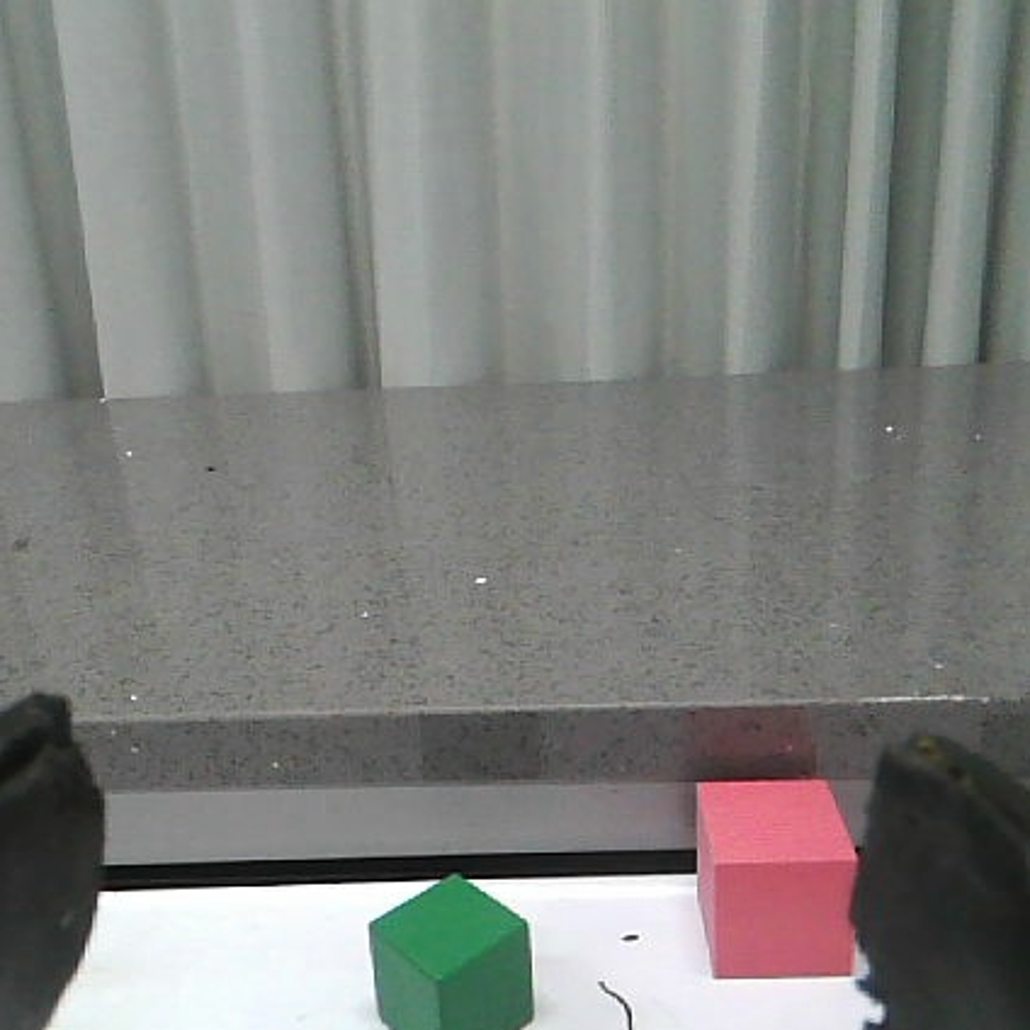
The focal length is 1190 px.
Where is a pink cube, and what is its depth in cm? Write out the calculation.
Location: (776, 875)
Edge pixels: (774, 781), (774, 977)
Size in pixels = 977 - 781 = 196 px
Real size ≈ 8.4 cm
Distance from the camera = focal length * real size / size in pixels = 1190 * 8.4 / 196 = 51.0 cm
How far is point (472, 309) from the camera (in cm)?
116.0
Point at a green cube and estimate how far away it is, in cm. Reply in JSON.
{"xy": [450, 972], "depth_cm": 46.3}
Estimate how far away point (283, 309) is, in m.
1.155
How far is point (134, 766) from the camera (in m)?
0.578
